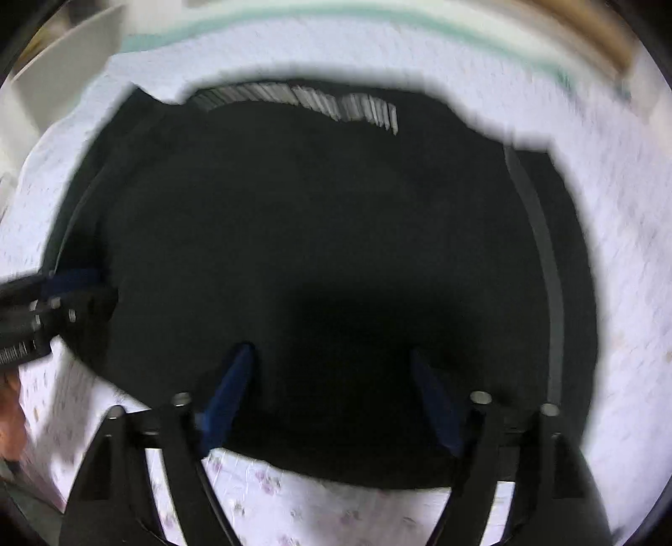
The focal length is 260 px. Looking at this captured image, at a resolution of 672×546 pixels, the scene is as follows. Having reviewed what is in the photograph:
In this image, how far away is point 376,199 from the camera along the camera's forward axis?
15.5 cm

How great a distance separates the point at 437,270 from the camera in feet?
0.450

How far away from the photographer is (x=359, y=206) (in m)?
0.154

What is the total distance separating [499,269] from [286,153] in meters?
0.166

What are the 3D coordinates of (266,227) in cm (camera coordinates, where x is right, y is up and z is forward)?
(-4.2, 3.2, 15.2)

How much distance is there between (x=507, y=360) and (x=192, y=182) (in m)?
0.245

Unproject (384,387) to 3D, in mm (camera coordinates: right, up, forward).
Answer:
(24, -53, 120)

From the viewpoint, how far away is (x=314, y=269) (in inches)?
5.55

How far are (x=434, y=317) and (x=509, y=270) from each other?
63 mm

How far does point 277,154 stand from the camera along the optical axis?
0.563 feet

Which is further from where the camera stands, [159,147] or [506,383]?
[159,147]

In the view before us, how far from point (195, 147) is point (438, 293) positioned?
0.725 ft

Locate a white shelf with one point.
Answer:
(63, 75)

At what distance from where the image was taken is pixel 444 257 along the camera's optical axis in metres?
0.140

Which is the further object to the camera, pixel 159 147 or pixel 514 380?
pixel 159 147

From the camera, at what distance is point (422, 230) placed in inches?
5.75

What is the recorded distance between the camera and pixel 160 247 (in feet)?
0.488
